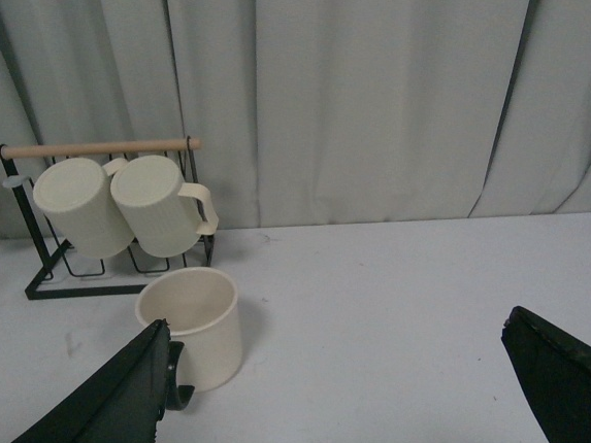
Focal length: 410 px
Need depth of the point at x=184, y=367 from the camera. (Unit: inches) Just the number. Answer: 14.1
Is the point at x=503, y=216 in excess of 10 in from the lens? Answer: Yes.
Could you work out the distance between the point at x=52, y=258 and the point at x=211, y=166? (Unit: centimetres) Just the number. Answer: 25.0
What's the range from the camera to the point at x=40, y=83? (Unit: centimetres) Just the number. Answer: 50.0
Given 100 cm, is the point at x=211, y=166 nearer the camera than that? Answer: Yes.
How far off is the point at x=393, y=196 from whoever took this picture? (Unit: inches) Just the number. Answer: 24.5
